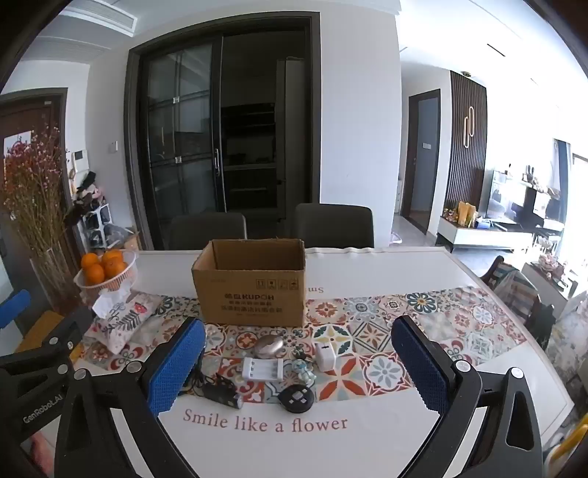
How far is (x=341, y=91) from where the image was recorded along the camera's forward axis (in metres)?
1.231

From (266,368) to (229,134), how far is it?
2.815 metres

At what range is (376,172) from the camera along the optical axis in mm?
1512

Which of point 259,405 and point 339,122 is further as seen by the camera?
point 339,122

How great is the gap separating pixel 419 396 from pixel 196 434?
1.289 feet

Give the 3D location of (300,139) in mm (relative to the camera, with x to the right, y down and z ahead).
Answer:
(20, -873, 1595)

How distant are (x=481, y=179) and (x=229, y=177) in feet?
11.356

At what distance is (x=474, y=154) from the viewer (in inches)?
79.81

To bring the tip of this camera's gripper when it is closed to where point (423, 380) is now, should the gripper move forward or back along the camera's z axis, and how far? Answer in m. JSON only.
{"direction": "back", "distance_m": 0.056}

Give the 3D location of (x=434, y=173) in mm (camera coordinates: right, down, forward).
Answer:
(1843, -1070, 2498)

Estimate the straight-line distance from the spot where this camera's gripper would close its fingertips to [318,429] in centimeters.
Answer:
28.7

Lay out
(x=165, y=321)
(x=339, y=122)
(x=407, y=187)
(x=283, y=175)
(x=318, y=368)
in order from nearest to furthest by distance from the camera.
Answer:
1. (x=318, y=368)
2. (x=165, y=321)
3. (x=339, y=122)
4. (x=283, y=175)
5. (x=407, y=187)

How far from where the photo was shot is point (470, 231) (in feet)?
6.905

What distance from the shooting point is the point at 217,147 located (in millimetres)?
1479

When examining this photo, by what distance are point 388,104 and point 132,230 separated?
2.316 m

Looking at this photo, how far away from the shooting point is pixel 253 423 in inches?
11.27

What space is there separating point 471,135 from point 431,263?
243.2 centimetres

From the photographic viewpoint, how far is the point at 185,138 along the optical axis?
144.4 cm

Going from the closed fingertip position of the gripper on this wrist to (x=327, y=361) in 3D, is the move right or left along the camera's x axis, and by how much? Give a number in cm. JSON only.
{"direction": "right", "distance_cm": 5.2}

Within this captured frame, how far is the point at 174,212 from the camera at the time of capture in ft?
5.657

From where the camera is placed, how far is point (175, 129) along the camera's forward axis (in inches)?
55.02

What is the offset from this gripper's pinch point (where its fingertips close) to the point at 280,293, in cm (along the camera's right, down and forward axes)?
(-3.5, 4.2, 31.1)

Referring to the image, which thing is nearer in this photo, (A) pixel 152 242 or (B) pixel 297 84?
(B) pixel 297 84

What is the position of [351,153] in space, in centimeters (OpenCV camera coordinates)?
(37.8, -69.4, 144.7)

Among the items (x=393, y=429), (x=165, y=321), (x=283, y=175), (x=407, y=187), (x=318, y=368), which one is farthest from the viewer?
(x=407, y=187)

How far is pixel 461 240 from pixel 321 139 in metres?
2.019

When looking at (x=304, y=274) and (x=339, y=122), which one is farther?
(x=339, y=122)
